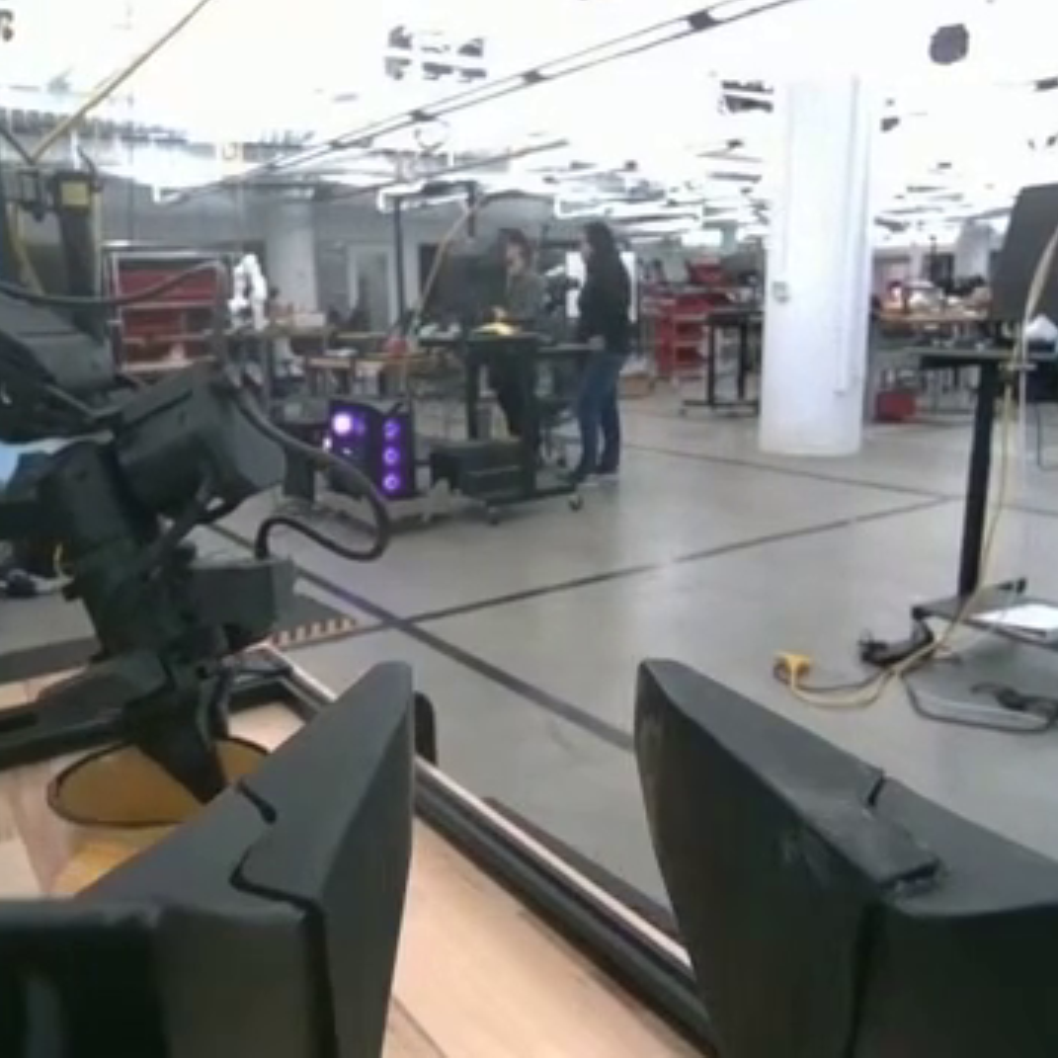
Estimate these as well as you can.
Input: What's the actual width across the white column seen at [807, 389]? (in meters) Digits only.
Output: 0.58
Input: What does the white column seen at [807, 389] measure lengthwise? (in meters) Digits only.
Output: 2.23
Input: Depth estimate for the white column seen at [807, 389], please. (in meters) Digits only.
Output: 6.01
